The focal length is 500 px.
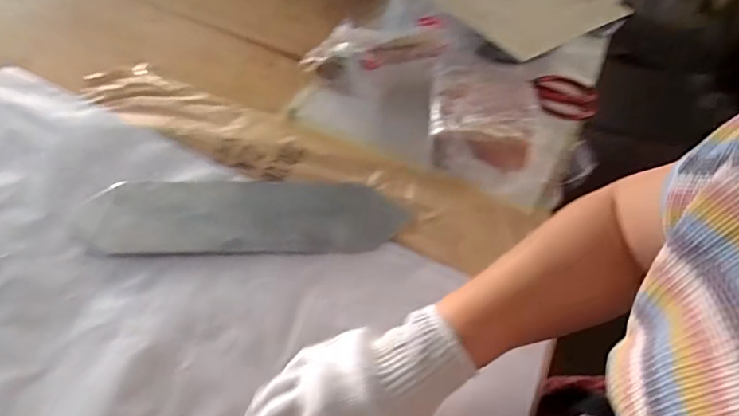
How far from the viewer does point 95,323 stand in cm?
43.5

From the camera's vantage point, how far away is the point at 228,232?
1.665 ft

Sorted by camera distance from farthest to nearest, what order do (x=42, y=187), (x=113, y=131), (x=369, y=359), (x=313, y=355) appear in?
1. (x=113, y=131)
2. (x=42, y=187)
3. (x=313, y=355)
4. (x=369, y=359)

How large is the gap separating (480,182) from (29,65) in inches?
26.66

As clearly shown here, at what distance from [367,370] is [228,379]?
143mm

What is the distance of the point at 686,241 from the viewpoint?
0.876 feet

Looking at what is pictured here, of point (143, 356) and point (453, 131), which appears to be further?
point (453, 131)

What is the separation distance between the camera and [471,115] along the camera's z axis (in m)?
0.59

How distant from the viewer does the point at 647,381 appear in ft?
0.91

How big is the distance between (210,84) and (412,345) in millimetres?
527

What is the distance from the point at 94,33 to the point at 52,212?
413 millimetres

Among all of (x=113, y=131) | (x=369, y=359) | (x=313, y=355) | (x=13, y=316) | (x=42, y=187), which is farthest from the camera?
(x=113, y=131)

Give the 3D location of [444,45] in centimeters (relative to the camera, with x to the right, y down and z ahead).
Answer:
(10.4, -22.4, 69.4)

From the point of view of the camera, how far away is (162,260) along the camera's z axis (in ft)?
1.58

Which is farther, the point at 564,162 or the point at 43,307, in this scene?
the point at 564,162

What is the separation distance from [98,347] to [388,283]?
0.849 feet

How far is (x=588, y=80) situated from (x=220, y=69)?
1.825ft

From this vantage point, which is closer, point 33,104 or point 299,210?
point 299,210

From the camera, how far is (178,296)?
458 mm

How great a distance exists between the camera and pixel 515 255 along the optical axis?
37.2cm

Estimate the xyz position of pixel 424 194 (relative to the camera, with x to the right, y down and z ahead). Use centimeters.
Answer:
(6.4, -1.6, 58.2)

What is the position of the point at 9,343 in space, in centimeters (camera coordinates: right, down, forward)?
(-29.7, 11.2, 41.6)

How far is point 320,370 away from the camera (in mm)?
360
